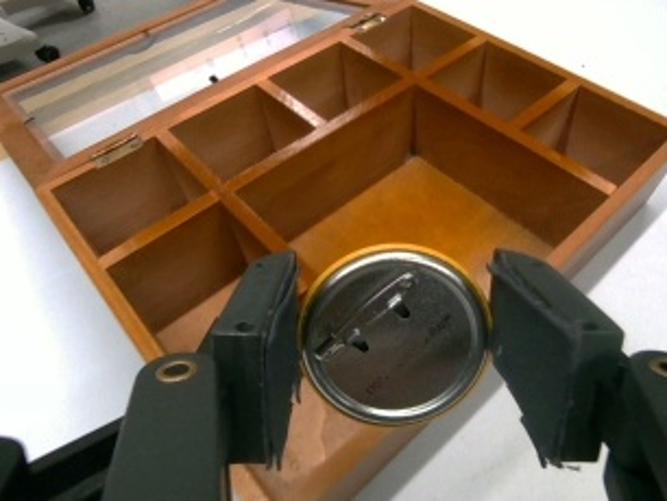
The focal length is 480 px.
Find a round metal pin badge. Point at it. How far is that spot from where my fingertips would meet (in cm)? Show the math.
Where the fingertips would meet: pixel (387, 293), depth ≈ 11.4 cm
Round metal pin badge: pixel (393, 334), depth ≈ 9.6 cm
Ahead = object depth - fingertip depth = 9.6 - 11.4 = -1.8 cm
Right of the fingertips ≈ 0.0 cm
Down from the fingertips ≈ 0.7 cm
Straight-line distance = √(ahead² + right² + down²) = √((-1.8)² + 0.0² + 0.7²) = 1.9 cm
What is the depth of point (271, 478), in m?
0.19
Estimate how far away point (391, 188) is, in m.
0.28
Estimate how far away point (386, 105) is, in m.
0.25
